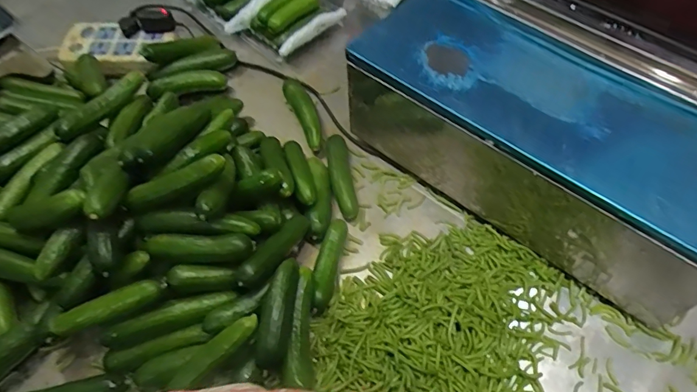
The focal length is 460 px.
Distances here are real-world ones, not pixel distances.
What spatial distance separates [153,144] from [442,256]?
385mm

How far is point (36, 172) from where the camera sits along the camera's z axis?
613mm

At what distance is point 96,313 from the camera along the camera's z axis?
1.619 ft

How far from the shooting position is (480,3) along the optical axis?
0.61 meters

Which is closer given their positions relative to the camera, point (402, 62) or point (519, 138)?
point (519, 138)

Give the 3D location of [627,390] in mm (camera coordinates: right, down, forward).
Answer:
(321, 224, 498)

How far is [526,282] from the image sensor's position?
57.2 cm

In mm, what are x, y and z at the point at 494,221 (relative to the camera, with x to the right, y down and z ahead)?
(201, 35, 614)

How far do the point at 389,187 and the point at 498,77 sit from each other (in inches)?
8.44

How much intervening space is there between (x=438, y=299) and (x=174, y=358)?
1.030 ft

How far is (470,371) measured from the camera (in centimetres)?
50.3

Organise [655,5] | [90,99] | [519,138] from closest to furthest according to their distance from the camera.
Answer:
[519,138], [90,99], [655,5]

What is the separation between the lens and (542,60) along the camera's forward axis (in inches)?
22.07

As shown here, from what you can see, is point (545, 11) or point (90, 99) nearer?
point (545, 11)

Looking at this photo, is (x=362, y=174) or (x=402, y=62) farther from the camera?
(x=362, y=174)

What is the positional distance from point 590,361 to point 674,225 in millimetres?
191

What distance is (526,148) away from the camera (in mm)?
483

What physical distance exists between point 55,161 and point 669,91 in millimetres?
774

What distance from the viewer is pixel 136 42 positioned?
808 mm

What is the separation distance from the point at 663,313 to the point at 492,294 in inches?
8.33

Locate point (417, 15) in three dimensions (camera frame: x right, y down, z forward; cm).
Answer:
(9.4, -24.1, 61.8)

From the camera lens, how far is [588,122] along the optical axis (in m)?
0.50

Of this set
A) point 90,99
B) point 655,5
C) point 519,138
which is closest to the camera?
point 519,138
